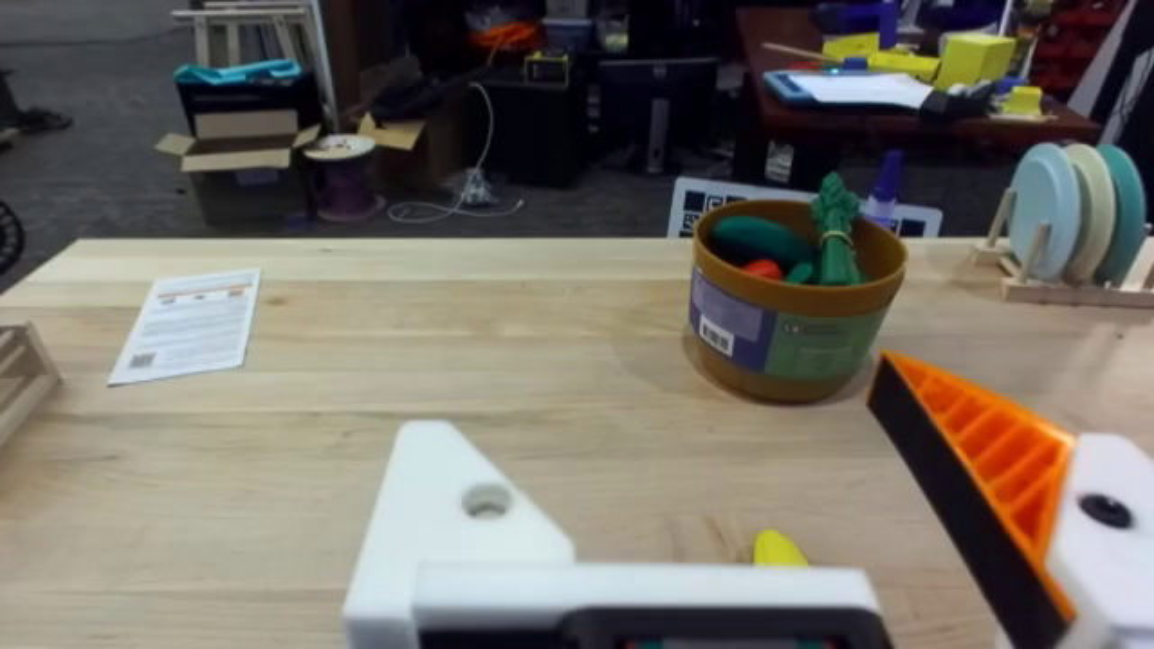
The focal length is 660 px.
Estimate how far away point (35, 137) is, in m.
3.888
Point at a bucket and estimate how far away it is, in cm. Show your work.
Location: (783, 334)
Edge pixels: (692, 292), (885, 311)
Span in pixels = sqrt((885 - 692)^2 + (311 - 292)^2) = 194 px
True span ≈ 12.1 cm
Depth = focal length * true span / span in pixels = 660 * 12.1 / 194 = 41.2 cm
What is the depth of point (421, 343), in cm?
51.5
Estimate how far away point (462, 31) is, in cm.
349.5
